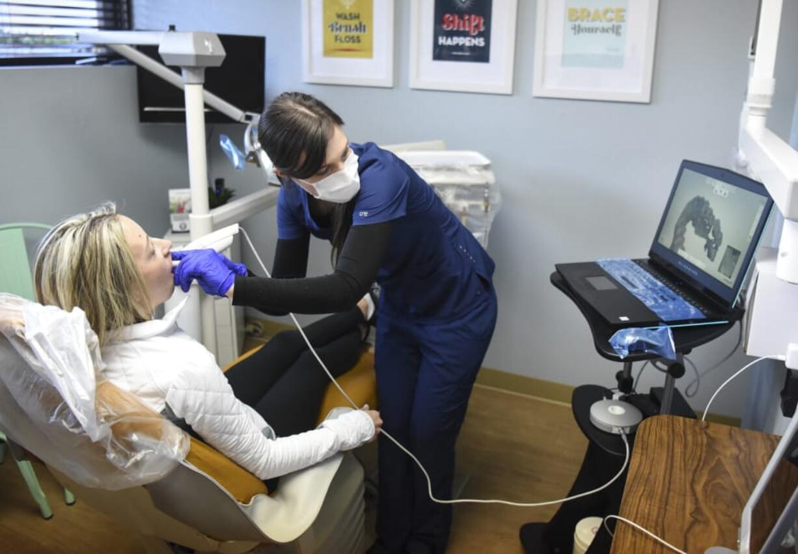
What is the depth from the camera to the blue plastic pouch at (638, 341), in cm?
148.1
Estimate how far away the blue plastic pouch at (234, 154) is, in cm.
202.7
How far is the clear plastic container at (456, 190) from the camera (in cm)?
219.7
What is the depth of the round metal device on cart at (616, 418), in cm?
171.2
